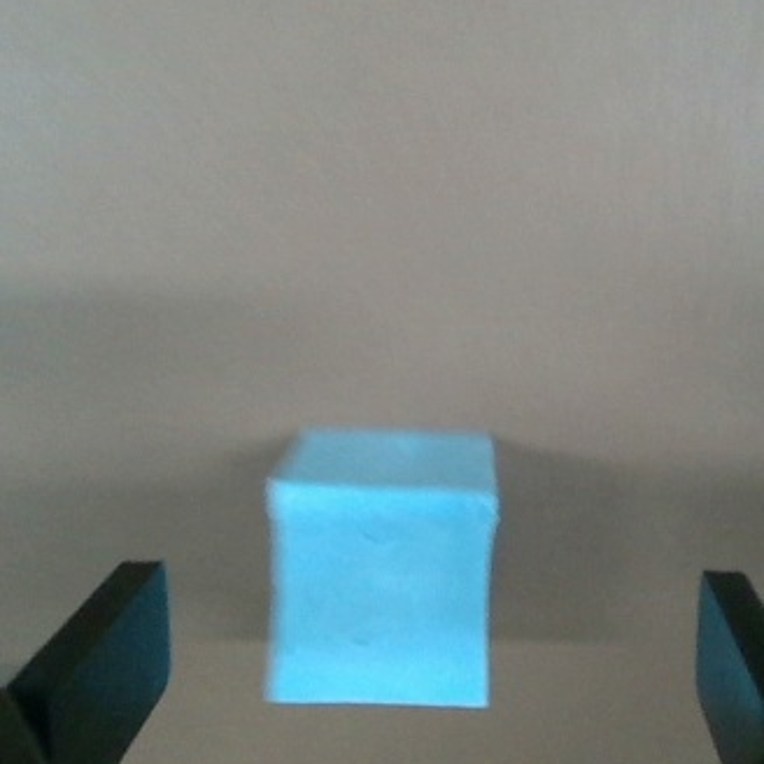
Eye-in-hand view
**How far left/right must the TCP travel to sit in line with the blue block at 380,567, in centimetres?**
left by 1.9

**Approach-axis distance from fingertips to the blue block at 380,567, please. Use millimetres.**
72

